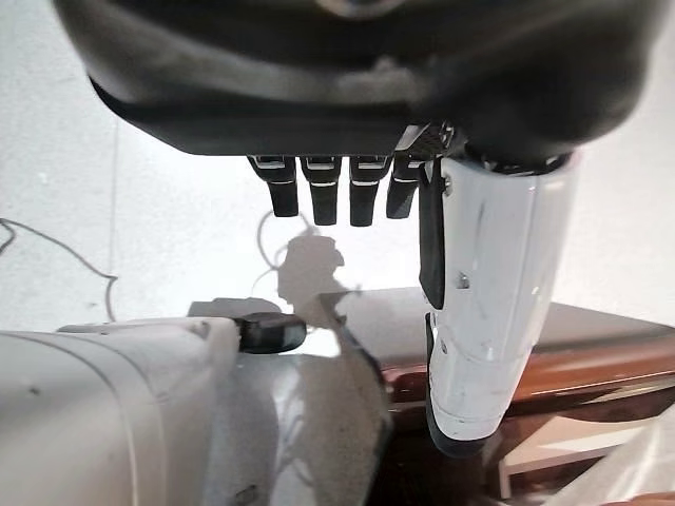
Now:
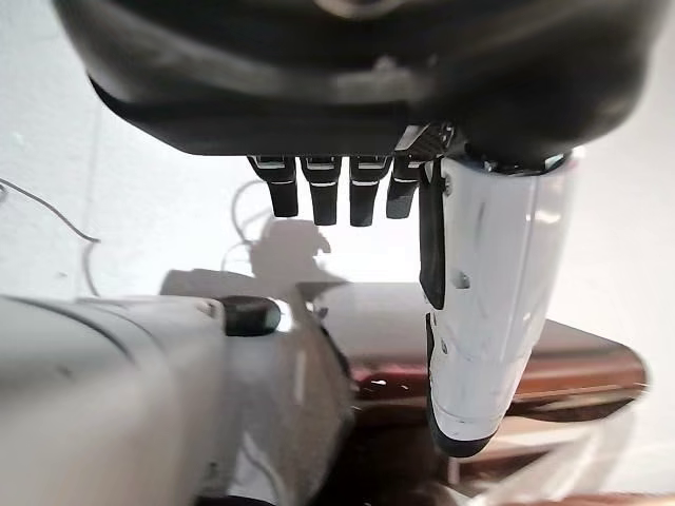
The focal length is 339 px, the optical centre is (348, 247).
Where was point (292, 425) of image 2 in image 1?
[327, 442]
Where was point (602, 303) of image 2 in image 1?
[641, 290]
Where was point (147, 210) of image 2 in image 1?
[167, 235]
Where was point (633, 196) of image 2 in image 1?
[659, 176]
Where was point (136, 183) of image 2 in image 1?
[155, 210]
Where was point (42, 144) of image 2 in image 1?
[65, 182]
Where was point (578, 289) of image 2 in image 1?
[613, 278]
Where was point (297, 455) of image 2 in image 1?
[335, 474]
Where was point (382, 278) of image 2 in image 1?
[405, 283]
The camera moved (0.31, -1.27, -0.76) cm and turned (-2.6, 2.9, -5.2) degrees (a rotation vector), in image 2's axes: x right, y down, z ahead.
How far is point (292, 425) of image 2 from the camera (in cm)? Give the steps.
Same point in image 1: (327, 442)
Lens distortion: small
Without the rotation = (327, 442) rotated by (2.6, -2.9, 5.2) degrees = (294, 420)
Parallax in y = 420 - 425 = -5 px, too small to triangulate
Depth ~ 55.8 cm
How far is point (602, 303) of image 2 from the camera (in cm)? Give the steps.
Same point in image 1: (641, 290)
Lens distortion: small
Without the rotation = (641, 290) rotated by (2.6, -2.9, 5.2) degrees = (606, 297)
Parallax in y = 297 - 303 = -6 px, too small to triangulate
Depth ~ 71.9 cm
